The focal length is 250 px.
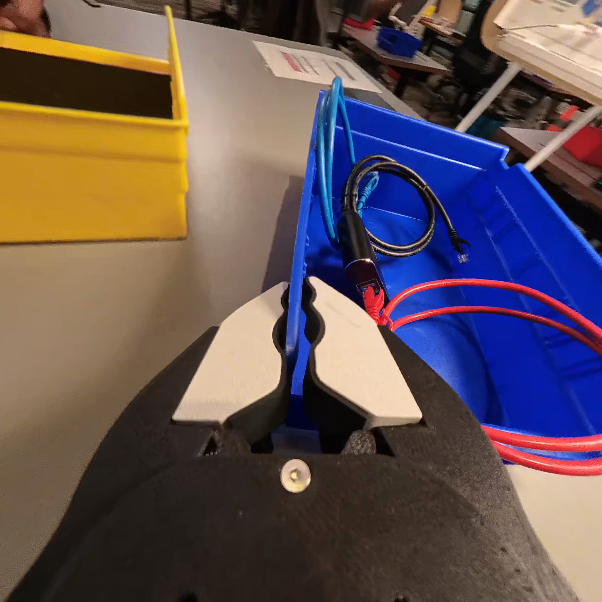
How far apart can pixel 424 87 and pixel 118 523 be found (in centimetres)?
582.1

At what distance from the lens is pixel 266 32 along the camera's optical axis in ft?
6.24

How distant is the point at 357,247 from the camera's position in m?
0.18

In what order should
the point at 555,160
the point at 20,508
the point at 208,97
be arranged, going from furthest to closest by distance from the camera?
the point at 555,160
the point at 208,97
the point at 20,508

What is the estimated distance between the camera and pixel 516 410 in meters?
0.20

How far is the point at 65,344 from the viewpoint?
168mm

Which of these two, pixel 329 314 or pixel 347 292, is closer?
pixel 329 314

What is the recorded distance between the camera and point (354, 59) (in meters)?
2.07

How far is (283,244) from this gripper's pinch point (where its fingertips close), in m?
0.13

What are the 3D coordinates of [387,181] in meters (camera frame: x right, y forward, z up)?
(0.104, 0.303, 0.144)

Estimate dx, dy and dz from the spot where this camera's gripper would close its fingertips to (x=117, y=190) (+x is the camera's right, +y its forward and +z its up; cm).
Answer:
(-13.0, 3.6, 7.1)

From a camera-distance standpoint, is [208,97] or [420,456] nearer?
[420,456]

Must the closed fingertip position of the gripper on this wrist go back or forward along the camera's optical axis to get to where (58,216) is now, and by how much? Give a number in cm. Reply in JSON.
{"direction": "forward", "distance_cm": 4.1}

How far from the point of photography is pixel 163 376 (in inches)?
2.96

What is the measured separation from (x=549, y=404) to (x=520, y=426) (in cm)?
2.8

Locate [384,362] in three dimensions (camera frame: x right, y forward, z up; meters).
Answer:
(0.026, 0.080, -0.019)

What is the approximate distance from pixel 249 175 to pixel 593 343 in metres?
0.35

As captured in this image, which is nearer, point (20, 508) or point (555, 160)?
point (20, 508)

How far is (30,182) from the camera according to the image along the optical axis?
0.529ft

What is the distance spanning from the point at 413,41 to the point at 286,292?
288.0 centimetres

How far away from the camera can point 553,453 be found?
0.14 metres

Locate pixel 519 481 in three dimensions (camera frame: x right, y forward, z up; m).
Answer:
(0.158, 0.183, -0.130)

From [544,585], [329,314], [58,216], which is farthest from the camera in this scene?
[58,216]

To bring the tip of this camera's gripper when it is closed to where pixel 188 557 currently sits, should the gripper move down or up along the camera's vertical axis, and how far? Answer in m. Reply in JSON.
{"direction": "down", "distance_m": 0.049}

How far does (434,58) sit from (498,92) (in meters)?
5.59

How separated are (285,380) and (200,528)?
0.121ft

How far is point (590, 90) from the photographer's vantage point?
1.031 feet
